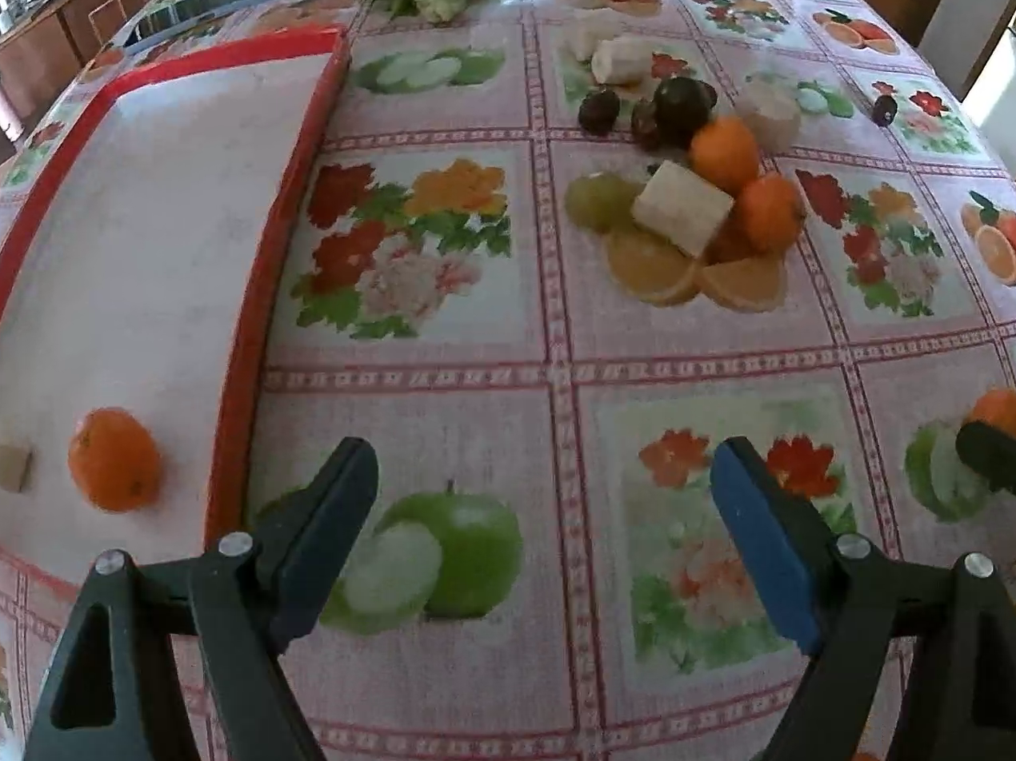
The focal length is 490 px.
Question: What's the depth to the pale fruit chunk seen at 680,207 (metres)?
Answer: Approximately 0.182 m

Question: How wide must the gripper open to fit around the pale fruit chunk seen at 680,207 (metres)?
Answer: Approximately 0.033 m

